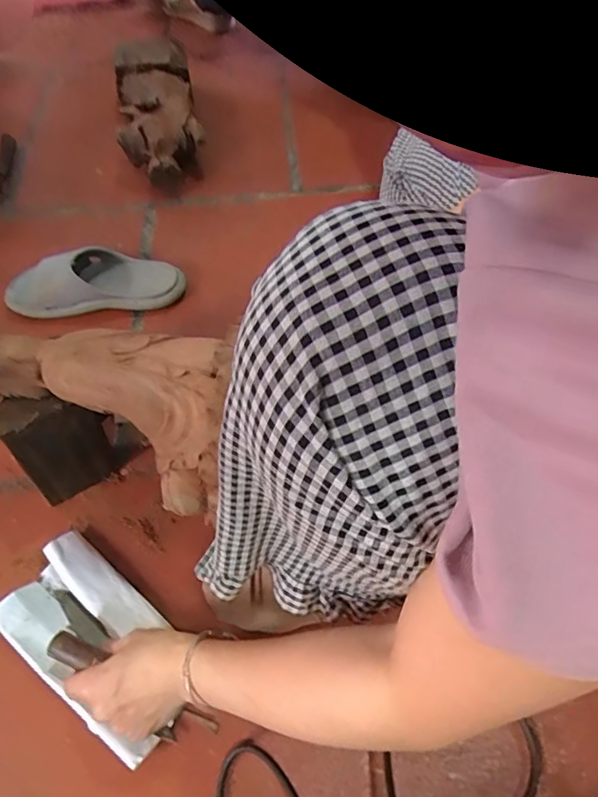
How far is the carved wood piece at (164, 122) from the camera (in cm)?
99.7
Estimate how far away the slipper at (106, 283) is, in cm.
77.4
